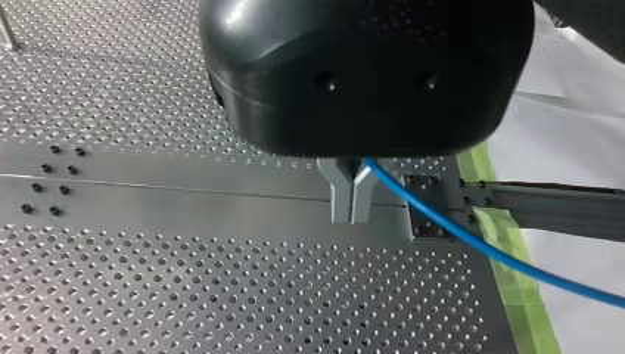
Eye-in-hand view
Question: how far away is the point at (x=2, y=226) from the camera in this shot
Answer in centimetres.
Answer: 48.6

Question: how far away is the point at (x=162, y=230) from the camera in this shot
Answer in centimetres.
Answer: 51.0

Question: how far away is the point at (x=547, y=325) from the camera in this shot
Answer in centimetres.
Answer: 50.3

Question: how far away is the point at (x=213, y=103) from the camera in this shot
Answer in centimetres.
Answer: 64.7

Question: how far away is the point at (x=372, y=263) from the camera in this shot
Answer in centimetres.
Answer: 52.1

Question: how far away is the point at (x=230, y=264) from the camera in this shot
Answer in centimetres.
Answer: 49.6

